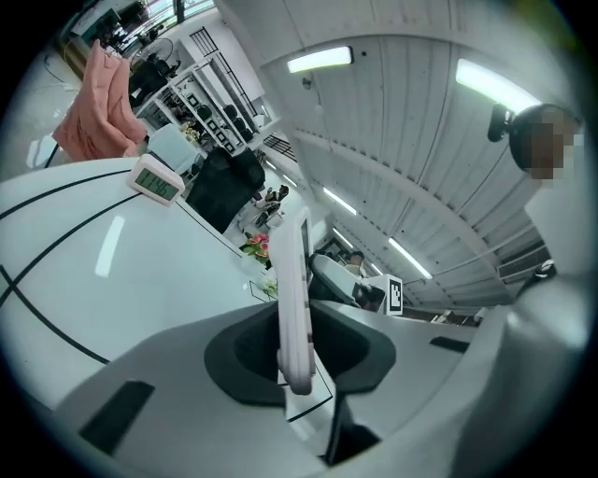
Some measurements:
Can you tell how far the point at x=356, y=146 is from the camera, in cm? 221.5cm
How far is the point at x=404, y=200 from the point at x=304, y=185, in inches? 126.4in
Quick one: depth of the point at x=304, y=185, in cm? 466.2cm
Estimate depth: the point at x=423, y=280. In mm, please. 2956mm
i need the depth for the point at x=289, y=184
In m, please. 4.884m
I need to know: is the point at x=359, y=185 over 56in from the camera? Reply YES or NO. YES
